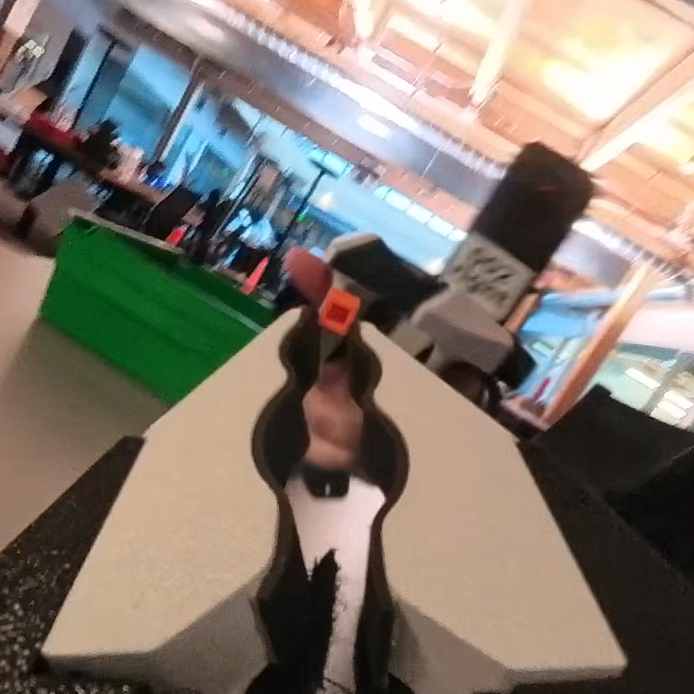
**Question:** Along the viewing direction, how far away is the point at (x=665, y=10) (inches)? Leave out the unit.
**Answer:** 142.2

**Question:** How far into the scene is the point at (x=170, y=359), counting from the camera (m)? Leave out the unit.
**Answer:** 0.513

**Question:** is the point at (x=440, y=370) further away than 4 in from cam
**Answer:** Yes

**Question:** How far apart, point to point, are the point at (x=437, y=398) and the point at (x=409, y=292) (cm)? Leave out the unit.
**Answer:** 13.4

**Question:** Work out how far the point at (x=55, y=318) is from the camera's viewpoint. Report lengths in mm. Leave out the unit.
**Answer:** 542

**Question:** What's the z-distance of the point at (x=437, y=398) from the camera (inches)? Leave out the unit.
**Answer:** 4.1

